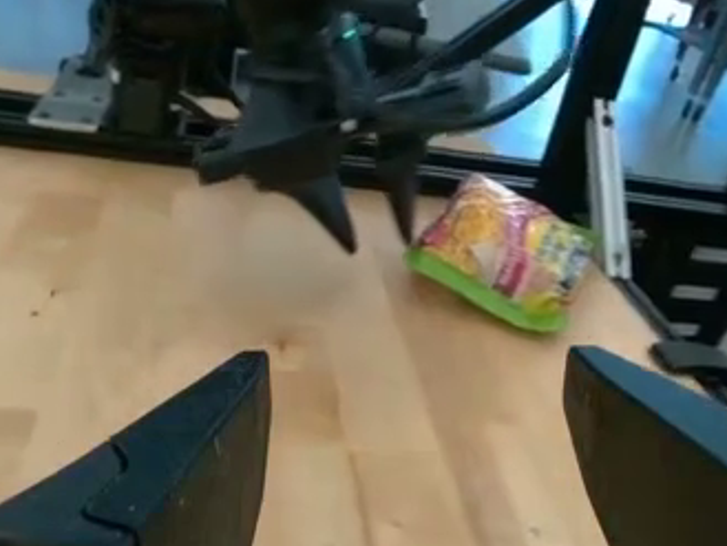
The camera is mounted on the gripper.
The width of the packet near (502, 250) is 10 cm.
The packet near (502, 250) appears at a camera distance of 46 cm.
